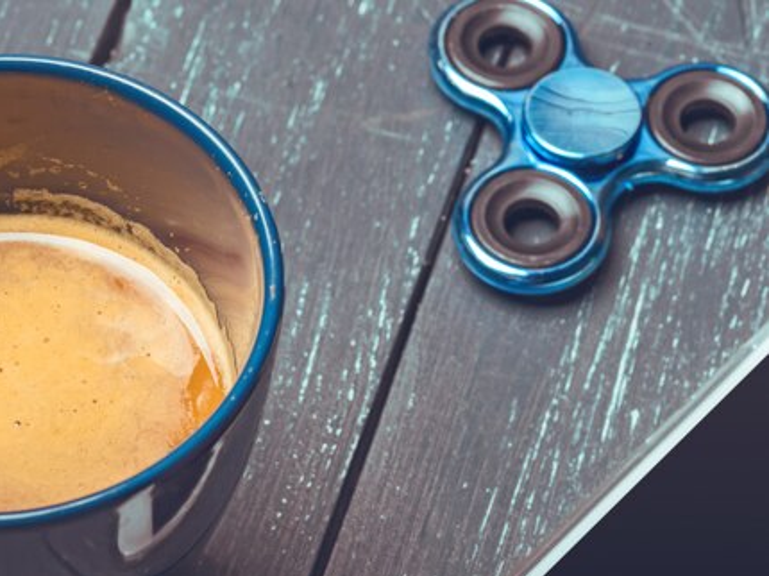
(1) Assess if the spinner center cap at pixel <582, 117> is at a larger distance from the camera than the crema foam layer at pixel <4, 365>.
Solution: yes
(2) Estimate the distance from the camera to the mug rim at pixel <8, 67>.
Solution: roughly 0.404 m
(3) Quick check: how far is the spinner center cap at pixel <582, 117> from the spot at <231, 546>?
Solution: roughly 0.102 m
(4) need distance the crema foam layer at pixel <4, 365> to the mug rim at pixel <8, 67>
Solution: roughly 0.049 m
(5) What's the distance between the spot at <540, 389> and the spot at <299, 54>?
Solution: roughly 0.081 m
(6) depth of the spot at <759, 33>
Solution: roughly 0.509 m
(7) What's the depth of the spot at <231, 546> in this frame?
Solution: roughly 0.462 m
